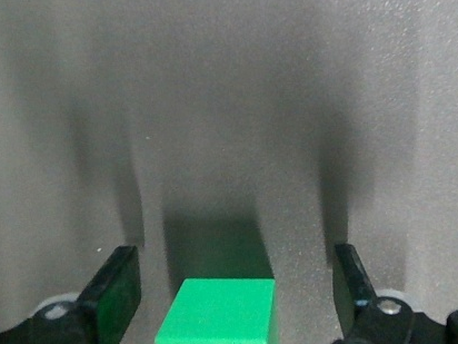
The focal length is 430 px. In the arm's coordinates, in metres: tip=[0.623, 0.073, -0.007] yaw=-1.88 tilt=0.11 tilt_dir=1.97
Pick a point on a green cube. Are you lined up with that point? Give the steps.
Green cube: at (216, 334)
Going straight down, the gripper lands at: (236, 281)
Gap right in the image ≈ -0.001 m
Gap up in the image ≈ 0.003 m
Image right, in the arm's axes = (cos(yaw), sin(yaw)) = (cos(-1.88), sin(-1.88)) = (-0.304, -0.953)
Image up, in the arm's axes = (-sin(yaw), cos(yaw)) = (0.953, -0.304)
Move = gap right * image right + gap up * image up = -0.001 * (-0.304, -0.953) + 0.003 * (0.953, -0.304) = (0.003, 0.000) m
New position = tip + move = (0.623, 0.073) + (0.003, 0.000) = (0.626, 0.073) m
Length of the move = sqrt(0.003^2 + 0.000^2) = 0.003 m
Lined up (within 0.02 m)? 0.003 < 0.02, so yes
